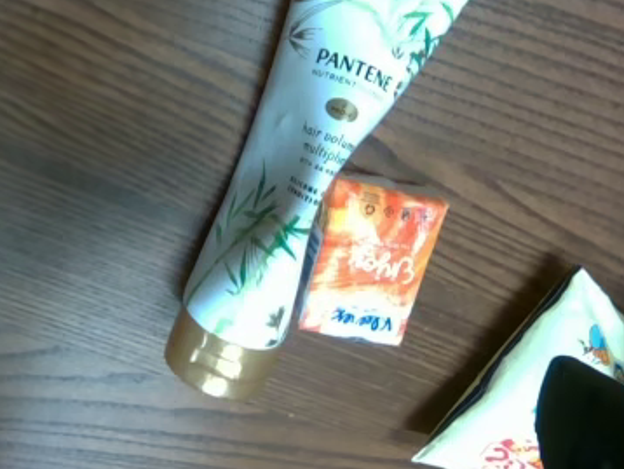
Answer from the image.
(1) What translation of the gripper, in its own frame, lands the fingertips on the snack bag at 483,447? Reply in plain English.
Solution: Measured from the fingertips in the end effector's frame, the snack bag at 483,447 lies 13.3 centimeters right, 18.0 centimeters down and 13.5 centimeters forward.
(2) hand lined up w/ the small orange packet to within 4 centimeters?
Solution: No.
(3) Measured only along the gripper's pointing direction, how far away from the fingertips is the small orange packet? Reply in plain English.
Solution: Depth-wise, along the approach, the small orange packet lies in front of the fingers by 14.4 centimeters.
